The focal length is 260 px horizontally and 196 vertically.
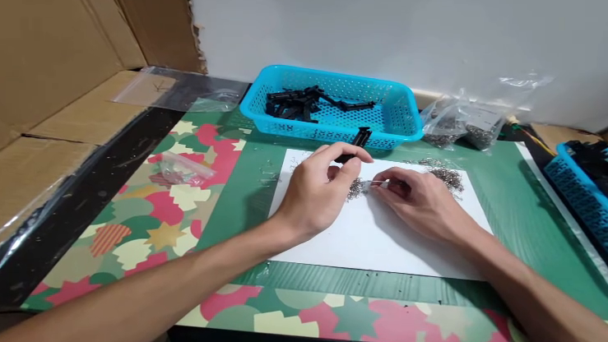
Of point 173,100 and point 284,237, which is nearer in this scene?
point 284,237

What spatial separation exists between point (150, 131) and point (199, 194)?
0.548 feet

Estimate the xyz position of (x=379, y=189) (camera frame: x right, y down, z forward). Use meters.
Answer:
(0.101, 0.032, 0.352)

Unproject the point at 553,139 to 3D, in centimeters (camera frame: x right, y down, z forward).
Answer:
(50.9, -8.6, 50.5)

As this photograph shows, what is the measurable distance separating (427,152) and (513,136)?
208 millimetres

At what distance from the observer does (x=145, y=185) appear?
34.4 centimetres

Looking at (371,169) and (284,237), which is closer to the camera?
(284,237)

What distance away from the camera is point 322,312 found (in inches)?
10.74

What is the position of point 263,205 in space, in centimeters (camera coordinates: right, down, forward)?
(-5.0, 5.7, 34.2)

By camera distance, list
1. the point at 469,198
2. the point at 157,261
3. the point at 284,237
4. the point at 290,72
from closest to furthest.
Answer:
the point at 284,237 < the point at 157,261 < the point at 469,198 < the point at 290,72

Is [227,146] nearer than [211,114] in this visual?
Yes

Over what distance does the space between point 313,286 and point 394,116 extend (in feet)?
1.302

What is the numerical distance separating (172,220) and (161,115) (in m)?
0.241

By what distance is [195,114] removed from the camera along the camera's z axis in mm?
440

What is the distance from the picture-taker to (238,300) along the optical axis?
0.894 feet

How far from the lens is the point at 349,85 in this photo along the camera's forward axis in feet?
1.613

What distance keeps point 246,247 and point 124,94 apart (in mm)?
409

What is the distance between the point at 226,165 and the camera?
376mm

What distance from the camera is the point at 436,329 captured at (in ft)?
0.898

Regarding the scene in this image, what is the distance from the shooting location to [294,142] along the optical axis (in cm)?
42.1

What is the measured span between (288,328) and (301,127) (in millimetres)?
321

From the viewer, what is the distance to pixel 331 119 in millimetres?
471

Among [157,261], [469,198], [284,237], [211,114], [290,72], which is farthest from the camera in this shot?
[290,72]
